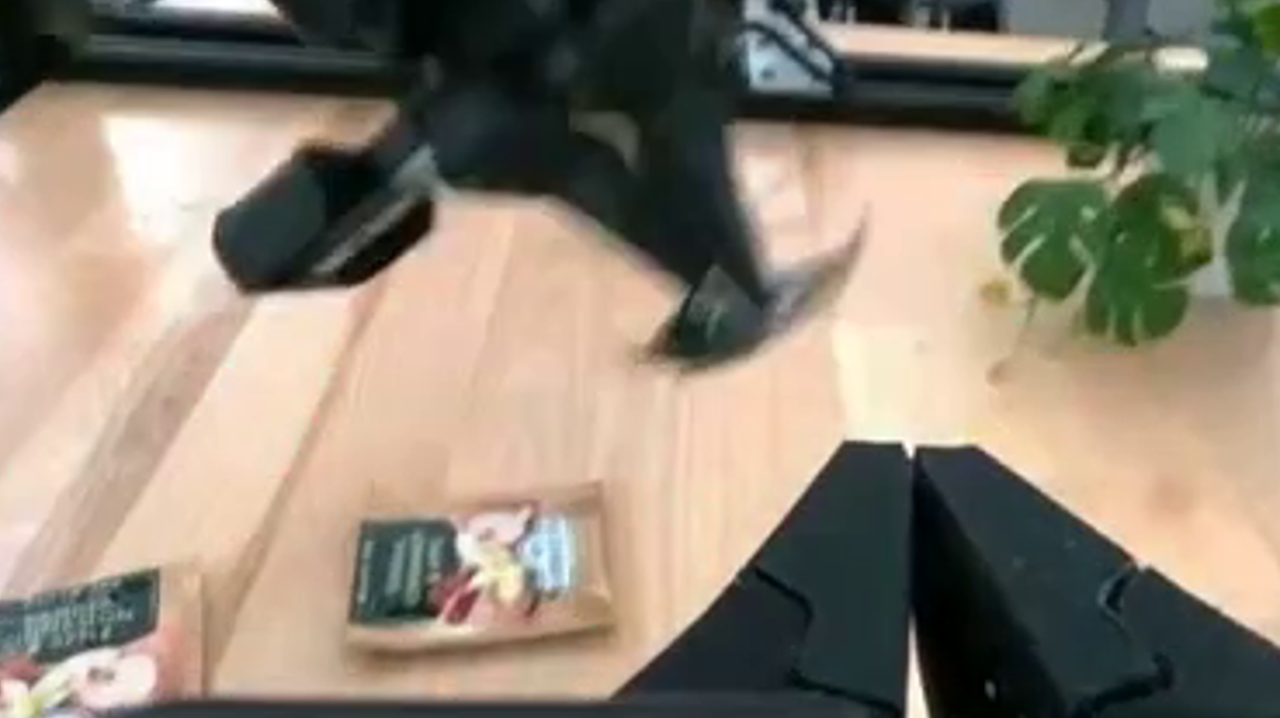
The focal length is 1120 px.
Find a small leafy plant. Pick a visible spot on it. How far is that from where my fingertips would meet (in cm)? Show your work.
Where the fingertips would meet: pixel (906, 464), depth ~ 10.9 cm
Small leafy plant: pixel (1219, 150), depth ~ 45.8 cm
Forward = object depth - fingertip depth = 45.8 - 10.9 = 34.9 cm
Right of the fingertips ~ 16.2 cm
Down from the fingertips ~ -6.9 cm
Distance = sqrt(forward**2 + right**2 + down**2) = sqrt(34.9**2 + 16.2**2 + (-6.9)**2) = 39.1 cm
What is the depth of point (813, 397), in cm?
43.5
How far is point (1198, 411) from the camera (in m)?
0.45
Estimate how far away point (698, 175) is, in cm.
25.8
